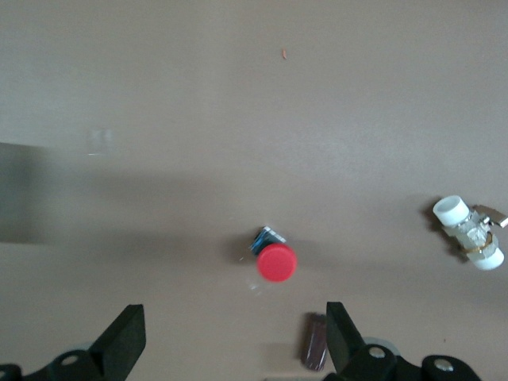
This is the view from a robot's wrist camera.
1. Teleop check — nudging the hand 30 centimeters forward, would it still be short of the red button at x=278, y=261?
No.
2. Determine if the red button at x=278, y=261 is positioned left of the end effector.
No.
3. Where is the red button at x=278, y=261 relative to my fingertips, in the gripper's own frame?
Right 3.2 centimeters, down 2.0 centimeters and forward 14.9 centimeters.
